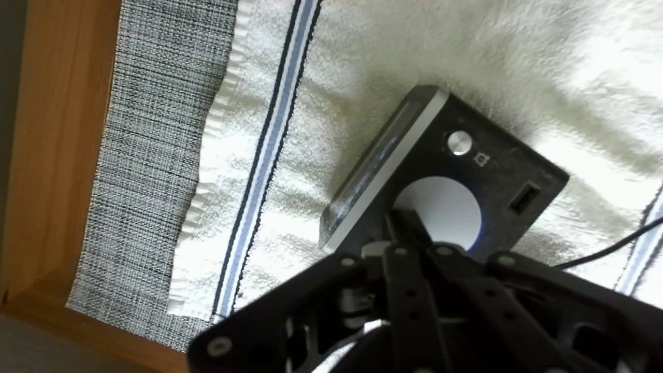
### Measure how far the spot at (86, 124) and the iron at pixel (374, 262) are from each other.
No iron in view, so I can't say.

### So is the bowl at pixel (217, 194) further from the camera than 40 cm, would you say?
I don't see any bowl in this image.

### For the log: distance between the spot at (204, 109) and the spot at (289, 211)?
about 9.1 cm

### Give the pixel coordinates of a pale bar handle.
There isn't a pale bar handle in this view.

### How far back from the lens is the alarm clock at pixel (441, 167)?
about 16.9 cm

